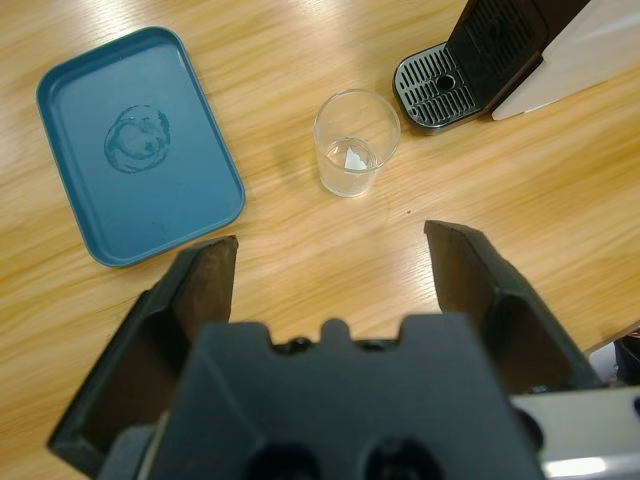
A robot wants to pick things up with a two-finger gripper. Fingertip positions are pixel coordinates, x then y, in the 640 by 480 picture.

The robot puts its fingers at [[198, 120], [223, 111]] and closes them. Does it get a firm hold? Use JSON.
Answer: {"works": true}

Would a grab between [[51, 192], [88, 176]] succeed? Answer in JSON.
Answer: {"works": true}

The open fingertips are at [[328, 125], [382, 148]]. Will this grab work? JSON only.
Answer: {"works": false, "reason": "too_narrow"}

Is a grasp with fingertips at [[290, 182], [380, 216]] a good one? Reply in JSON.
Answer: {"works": false, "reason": "misses"}

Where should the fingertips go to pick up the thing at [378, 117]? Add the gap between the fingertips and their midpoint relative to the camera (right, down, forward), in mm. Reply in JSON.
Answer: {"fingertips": [[308, 125], [402, 149]], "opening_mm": 90, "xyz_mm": [27, -113, 275]}

